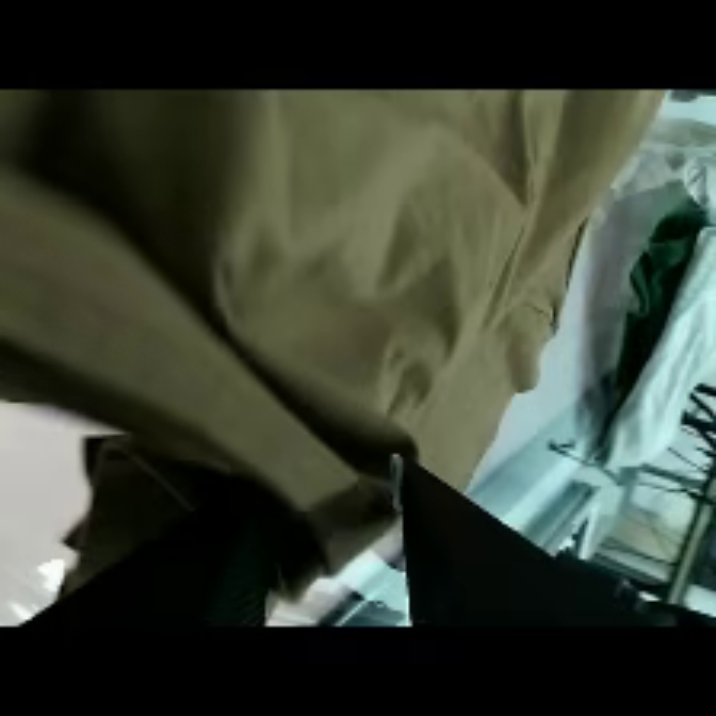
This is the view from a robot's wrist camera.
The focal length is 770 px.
[INFO] point (x=631, y=410) z-depth: 33.8 inches.
[INFO] point (x=628, y=311) z-depth: 30.9 inches.
[INFO] point (x=708, y=199) z-depth: 28.9 inches.
[INFO] point (x=544, y=519) z-depth: 30.7 inches.
[INFO] spatial distance point (x=708, y=199) to point (x=544, y=519): 13.7 inches.
[INFO] estimated 3D distance, point (x=631, y=410) to point (x=628, y=311): 5.2 inches.
